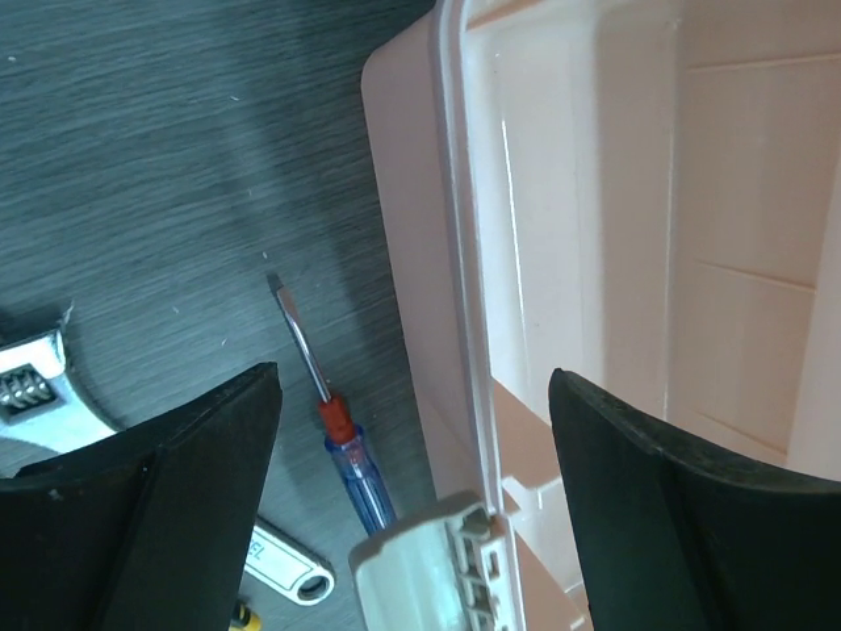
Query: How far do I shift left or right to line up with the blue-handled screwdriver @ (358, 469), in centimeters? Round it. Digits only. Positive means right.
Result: -3
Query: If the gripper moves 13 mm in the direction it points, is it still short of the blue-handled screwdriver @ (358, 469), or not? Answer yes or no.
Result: yes
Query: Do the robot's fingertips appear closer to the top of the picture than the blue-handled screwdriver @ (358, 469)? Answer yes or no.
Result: yes
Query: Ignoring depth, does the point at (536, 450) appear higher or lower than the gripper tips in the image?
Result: lower
